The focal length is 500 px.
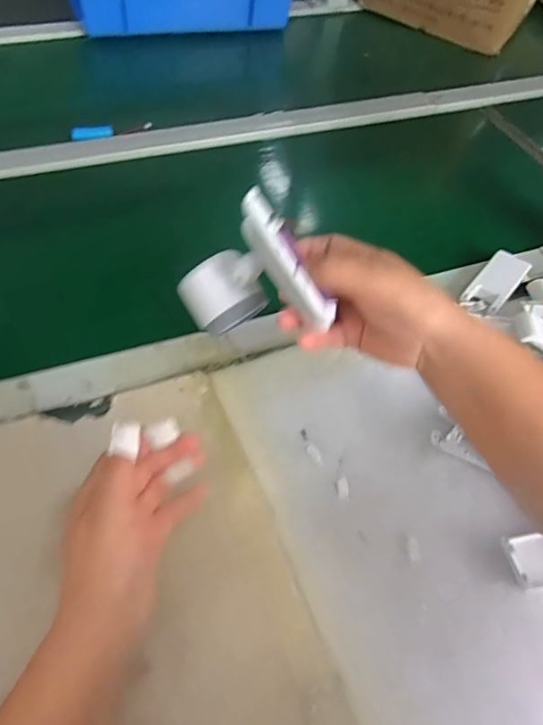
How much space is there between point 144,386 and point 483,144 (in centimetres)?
63.3

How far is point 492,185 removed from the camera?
2.562 feet

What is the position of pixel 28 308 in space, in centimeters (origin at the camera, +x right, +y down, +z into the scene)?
(-50.8, -11.0, 101.8)

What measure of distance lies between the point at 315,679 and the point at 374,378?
246 millimetres

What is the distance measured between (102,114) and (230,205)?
31.2cm

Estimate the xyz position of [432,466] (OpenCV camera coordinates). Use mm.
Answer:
(132, 87, 426)

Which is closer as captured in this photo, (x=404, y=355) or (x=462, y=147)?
(x=404, y=355)

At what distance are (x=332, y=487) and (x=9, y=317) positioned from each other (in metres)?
0.852

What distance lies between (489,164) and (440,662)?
0.685 metres

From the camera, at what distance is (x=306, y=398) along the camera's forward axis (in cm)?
45.4

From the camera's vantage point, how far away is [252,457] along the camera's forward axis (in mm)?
418

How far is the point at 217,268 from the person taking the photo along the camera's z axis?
0.395m

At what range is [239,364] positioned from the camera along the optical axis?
1.528ft

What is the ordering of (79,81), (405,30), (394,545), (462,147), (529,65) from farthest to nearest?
(529,65)
(405,30)
(79,81)
(462,147)
(394,545)

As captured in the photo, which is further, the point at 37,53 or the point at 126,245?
the point at 126,245

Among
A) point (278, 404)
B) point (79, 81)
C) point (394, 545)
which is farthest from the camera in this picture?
point (79, 81)

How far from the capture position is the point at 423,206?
0.857 metres

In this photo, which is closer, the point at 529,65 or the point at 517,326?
the point at 517,326

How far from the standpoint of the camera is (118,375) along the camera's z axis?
0.445m

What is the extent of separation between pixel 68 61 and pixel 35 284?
42.3 cm

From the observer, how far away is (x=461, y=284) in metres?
0.540

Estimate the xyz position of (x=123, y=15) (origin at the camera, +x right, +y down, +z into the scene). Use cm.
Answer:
(-23.2, -53.5, 78.6)

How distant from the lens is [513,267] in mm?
567
